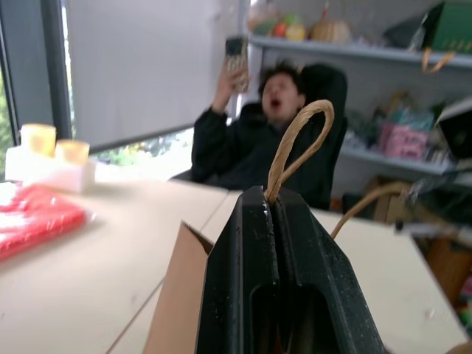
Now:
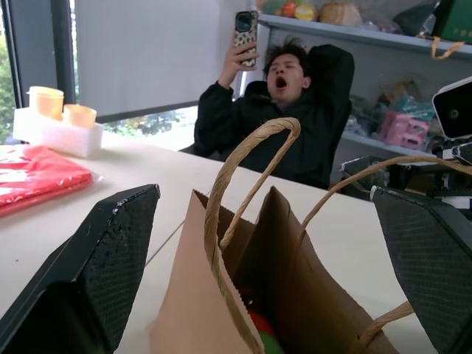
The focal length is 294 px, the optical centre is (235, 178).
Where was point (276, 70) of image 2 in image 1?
[271, 90]
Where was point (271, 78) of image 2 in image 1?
[265, 98]
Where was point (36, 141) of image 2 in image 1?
[29, 180]
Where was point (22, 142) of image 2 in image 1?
[15, 182]
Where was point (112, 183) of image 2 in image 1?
[107, 219]
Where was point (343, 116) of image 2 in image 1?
[339, 133]
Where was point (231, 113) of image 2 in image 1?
[226, 137]
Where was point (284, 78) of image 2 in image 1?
[278, 97]
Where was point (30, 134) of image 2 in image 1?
[22, 173]
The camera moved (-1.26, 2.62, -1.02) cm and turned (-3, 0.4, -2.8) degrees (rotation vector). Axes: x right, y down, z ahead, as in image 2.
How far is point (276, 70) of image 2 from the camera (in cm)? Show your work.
Match in image 1: (271, 90)
Lens distortion: small
Corrected for the turn = (271, 90) rotated by (3, -0.4, 2.8) degrees = (274, 75)
Shift in y = 75 - 70 = 5 px, too small to triangulate
Estimated depth ~ 102.8 cm
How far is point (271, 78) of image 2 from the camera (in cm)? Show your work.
Match in image 1: (265, 98)
Lens distortion: small
Corrected for the turn = (265, 98) rotated by (3, -0.4, 2.8) degrees = (268, 83)
Shift in y = 83 - 78 = 5 px, too small to triangulate
Estimated depth ~ 104.5 cm
